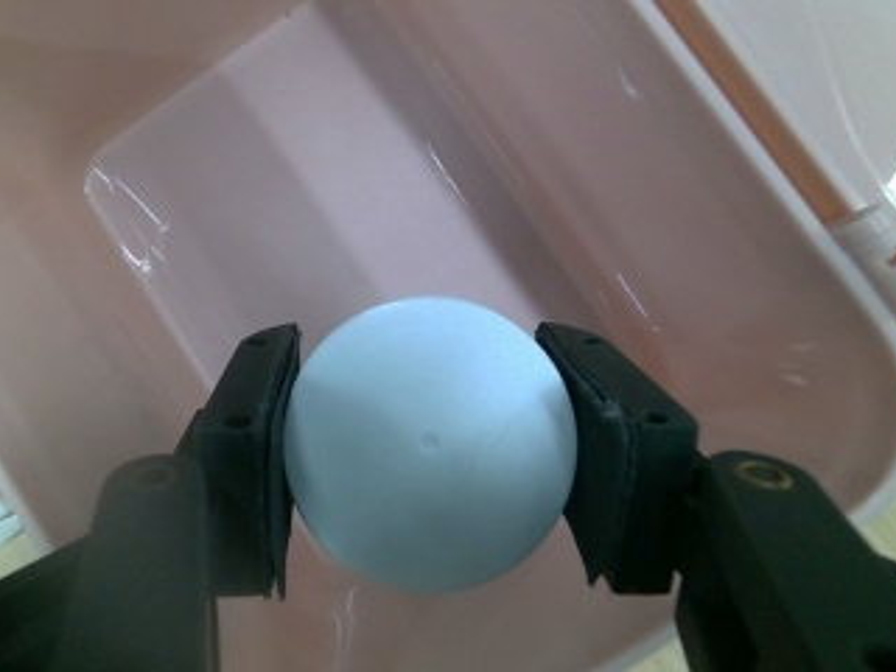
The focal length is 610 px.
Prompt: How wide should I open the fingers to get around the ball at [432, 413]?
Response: Roughly 4.0 centimeters.

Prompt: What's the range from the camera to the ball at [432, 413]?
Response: It's about 8.2 centimeters away.

